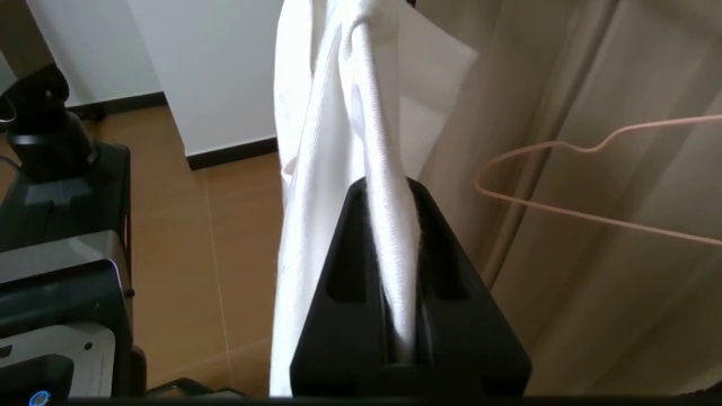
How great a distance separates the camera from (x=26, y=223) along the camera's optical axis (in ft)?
1.46

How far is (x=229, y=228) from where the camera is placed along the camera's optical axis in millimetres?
1508

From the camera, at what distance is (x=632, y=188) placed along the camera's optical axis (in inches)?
22.50

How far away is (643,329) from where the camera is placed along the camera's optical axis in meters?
0.64

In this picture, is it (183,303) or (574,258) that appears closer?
(574,258)

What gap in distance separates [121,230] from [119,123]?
1994 mm

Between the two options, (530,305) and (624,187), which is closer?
(624,187)

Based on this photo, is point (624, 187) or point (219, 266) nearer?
point (624, 187)

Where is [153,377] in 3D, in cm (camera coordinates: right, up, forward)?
(-61.0, -53.0, 108.7)

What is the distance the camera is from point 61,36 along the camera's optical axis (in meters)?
1.82

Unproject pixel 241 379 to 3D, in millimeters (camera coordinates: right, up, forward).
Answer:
(-342, -535, 1086)

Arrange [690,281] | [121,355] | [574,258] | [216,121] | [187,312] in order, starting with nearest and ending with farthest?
[121,355] < [690,281] < [574,258] < [187,312] < [216,121]

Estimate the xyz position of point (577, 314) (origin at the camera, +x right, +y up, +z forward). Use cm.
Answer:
(49.5, -24.8, 79.1)

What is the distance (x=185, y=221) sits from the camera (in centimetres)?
153.3

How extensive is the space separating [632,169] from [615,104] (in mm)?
108

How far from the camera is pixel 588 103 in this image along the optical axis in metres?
0.58

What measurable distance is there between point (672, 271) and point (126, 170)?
33.35 inches

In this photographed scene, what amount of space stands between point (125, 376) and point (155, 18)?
1.42 metres

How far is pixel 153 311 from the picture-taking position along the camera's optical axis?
123.4 cm

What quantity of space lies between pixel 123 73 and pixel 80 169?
1.91m

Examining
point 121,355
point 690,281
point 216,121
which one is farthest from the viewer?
point 216,121

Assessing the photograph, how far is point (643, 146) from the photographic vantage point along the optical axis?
0.53 m

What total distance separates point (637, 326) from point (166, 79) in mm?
1724
